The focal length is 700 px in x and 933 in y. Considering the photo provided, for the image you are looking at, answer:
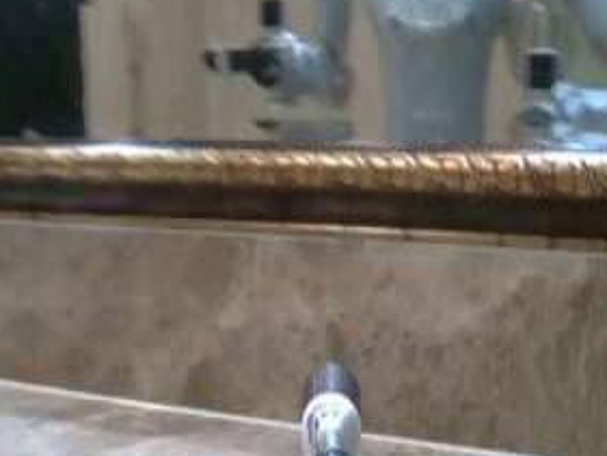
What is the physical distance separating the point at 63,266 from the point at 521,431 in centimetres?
41.7

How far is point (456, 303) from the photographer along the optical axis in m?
0.543

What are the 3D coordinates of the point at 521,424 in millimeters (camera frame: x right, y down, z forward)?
(167, 113, 537)

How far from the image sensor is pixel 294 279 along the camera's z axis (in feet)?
1.909

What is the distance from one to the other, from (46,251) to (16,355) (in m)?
0.089

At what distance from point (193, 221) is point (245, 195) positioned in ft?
0.182

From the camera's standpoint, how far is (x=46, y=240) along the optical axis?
65.5 centimetres

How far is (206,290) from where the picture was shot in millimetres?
609

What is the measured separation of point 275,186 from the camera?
568 millimetres

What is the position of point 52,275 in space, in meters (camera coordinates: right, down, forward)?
(-0.235, 0.034, 0.657)

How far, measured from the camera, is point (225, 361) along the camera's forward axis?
0.610 m

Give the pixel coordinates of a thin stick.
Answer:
[331,413]

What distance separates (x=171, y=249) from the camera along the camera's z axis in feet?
2.015

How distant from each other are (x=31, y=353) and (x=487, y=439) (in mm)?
427

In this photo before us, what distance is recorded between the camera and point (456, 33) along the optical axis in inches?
51.33
